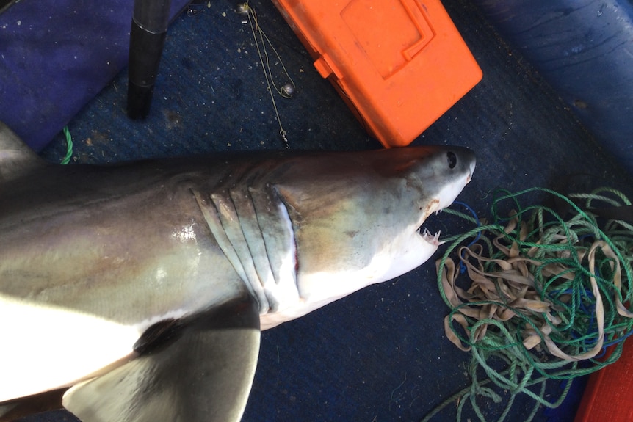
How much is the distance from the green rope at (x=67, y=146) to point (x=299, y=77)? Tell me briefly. roughly 48 centimeters
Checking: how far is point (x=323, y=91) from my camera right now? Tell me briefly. 142 centimeters from the camera.
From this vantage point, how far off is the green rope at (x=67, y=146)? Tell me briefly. About 125 centimeters.
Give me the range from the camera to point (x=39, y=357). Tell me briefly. Approximately 96 centimeters.
